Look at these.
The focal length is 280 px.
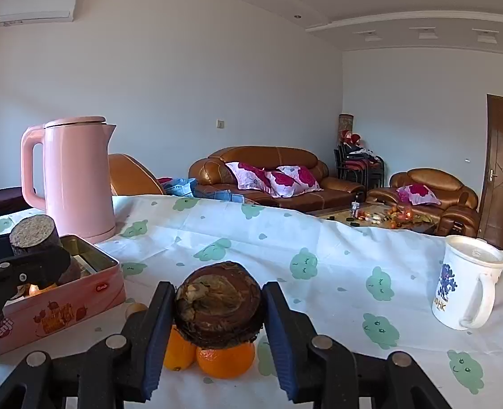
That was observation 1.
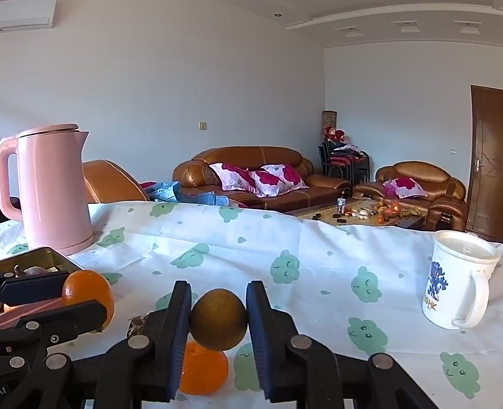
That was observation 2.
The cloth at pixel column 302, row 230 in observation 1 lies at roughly 0.45 metres from the camera.
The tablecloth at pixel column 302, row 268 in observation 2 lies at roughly 0.39 metres from the camera.
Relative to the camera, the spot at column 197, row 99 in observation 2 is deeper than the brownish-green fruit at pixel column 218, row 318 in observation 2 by 2.83 metres.
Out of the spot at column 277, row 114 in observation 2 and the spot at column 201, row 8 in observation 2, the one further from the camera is the spot at column 277, row 114 in observation 2.
